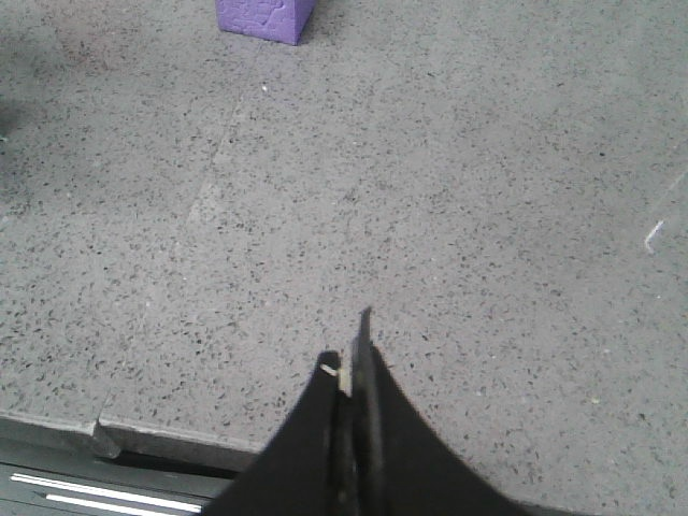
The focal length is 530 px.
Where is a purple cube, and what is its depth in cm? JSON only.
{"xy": [277, 20], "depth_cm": 37.8}
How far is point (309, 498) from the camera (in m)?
0.06
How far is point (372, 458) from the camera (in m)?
0.08
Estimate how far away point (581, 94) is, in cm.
38.2
